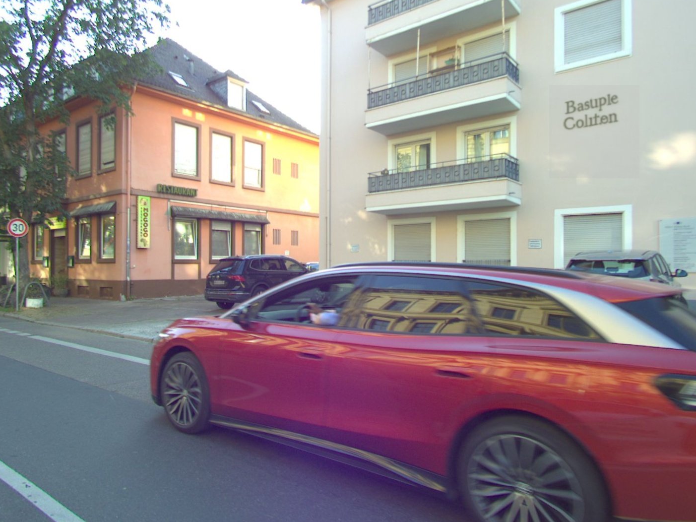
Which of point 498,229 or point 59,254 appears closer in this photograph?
point 498,229

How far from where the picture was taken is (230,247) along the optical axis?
22.9 metres

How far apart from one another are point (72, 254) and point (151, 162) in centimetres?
567

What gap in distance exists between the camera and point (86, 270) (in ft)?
65.5

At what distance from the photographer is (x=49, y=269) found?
72.1ft

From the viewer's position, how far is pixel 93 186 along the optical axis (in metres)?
19.7

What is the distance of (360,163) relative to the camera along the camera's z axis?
57.8 feet

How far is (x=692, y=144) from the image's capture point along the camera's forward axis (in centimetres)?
1229

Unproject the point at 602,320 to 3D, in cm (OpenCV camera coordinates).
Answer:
(134, 31, 279)

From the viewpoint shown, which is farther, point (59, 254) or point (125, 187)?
point (59, 254)

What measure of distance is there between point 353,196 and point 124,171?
29.3 feet

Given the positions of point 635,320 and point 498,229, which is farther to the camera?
point 498,229

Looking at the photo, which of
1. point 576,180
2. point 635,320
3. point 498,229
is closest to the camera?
point 635,320

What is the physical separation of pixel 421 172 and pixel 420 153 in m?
1.95

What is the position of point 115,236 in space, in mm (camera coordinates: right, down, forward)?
(-9055, -911, 18513)

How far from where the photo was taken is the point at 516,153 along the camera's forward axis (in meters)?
14.5

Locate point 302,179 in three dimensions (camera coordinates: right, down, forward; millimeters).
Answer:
(-2520, -4356, 27117)

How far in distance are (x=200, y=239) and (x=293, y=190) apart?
691 cm

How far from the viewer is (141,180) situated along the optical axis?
19015 millimetres

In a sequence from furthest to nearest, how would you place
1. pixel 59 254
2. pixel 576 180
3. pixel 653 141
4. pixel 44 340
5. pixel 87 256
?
1. pixel 59 254
2. pixel 87 256
3. pixel 576 180
4. pixel 653 141
5. pixel 44 340

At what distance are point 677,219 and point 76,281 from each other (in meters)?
21.1

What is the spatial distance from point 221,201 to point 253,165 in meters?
2.84

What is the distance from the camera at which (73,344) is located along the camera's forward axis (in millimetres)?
9376
